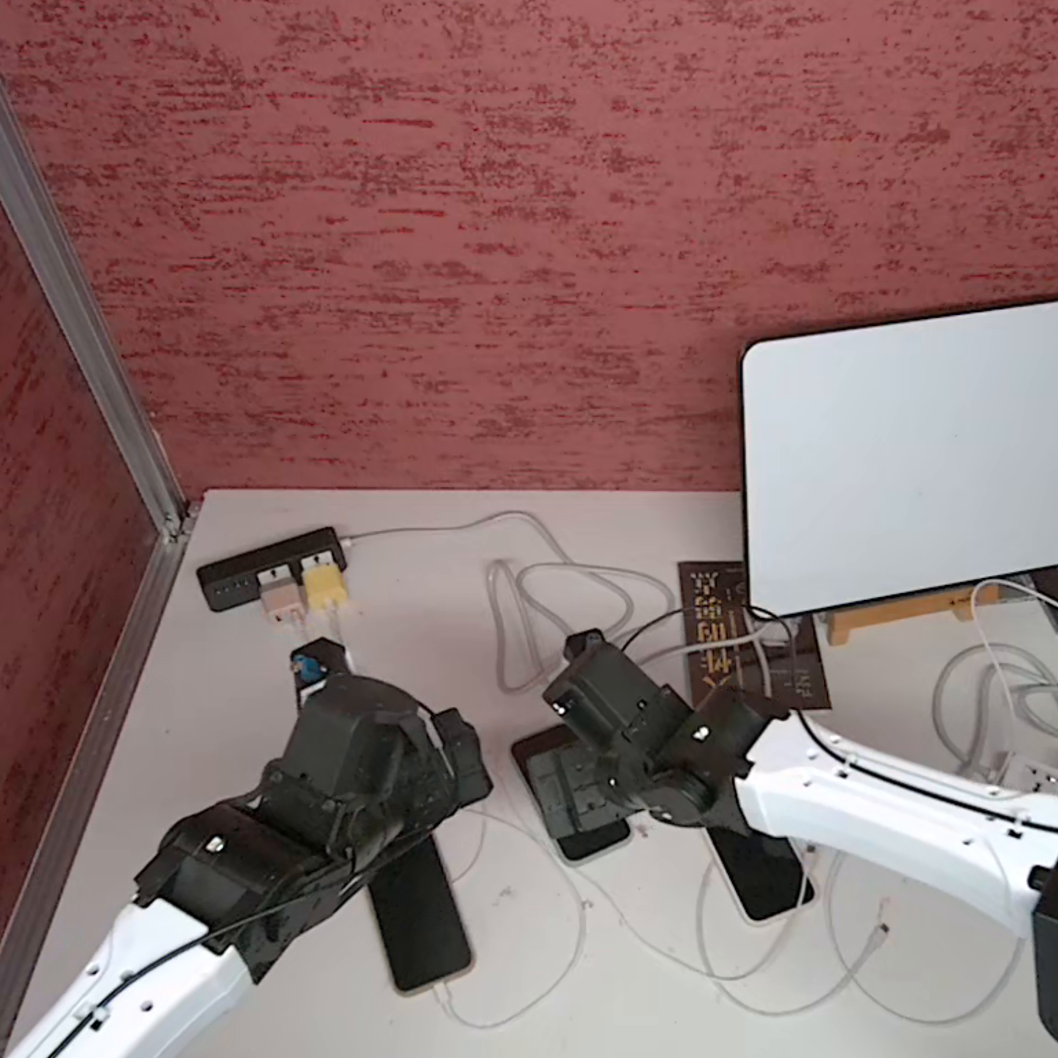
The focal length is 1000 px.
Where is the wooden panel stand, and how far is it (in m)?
(841, 628), 1.082 m
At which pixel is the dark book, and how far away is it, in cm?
(721, 632), 109.8 cm
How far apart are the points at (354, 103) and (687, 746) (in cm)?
65.8
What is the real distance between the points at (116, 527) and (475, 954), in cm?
66.6
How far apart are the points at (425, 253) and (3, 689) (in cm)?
58.4
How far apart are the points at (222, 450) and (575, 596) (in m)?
0.468
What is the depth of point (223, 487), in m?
1.296
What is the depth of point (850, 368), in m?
0.944
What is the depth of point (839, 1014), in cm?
85.7
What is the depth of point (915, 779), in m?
0.544
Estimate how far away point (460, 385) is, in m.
1.134
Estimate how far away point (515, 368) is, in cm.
111.5
